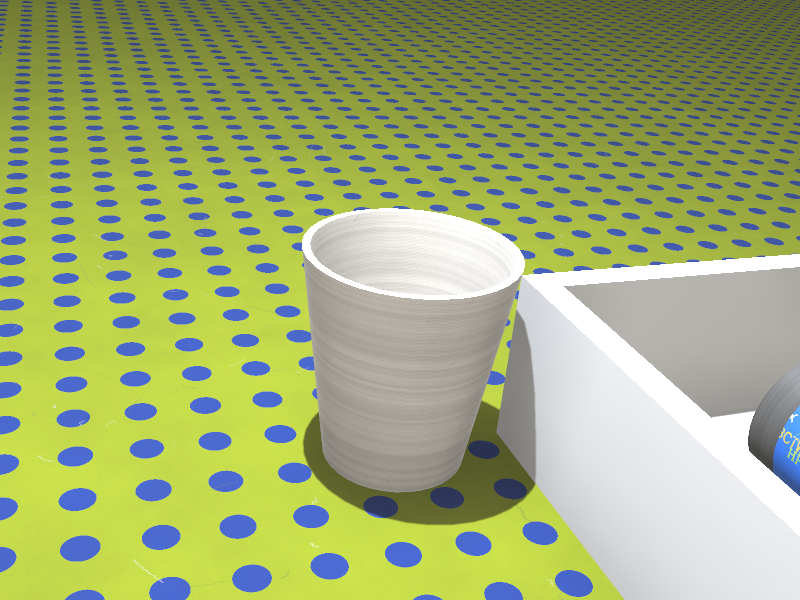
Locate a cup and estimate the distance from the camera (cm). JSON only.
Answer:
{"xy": [404, 345], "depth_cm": 33.0}

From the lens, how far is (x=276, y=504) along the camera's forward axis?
1.171ft

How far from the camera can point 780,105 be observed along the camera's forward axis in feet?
3.367

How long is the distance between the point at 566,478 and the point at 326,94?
0.608 m

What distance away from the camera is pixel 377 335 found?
330mm

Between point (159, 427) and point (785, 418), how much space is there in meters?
0.247

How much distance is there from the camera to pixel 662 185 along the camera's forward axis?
742mm

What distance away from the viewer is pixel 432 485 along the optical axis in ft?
1.227

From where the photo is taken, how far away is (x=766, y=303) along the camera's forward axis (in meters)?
0.419

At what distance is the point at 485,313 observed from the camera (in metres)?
0.333

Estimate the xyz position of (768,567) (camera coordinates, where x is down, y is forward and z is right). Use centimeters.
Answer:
(7.3, 26.0, 10.0)

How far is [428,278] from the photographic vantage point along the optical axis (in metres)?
0.398

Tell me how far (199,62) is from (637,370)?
74.7cm

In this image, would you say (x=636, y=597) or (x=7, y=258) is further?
(x=7, y=258)

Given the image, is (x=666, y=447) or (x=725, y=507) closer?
(x=725, y=507)

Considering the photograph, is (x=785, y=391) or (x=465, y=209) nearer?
(x=785, y=391)

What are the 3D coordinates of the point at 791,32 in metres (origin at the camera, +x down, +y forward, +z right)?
(-0.414, 1.484, 0.606)

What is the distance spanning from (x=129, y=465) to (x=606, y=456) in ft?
0.591
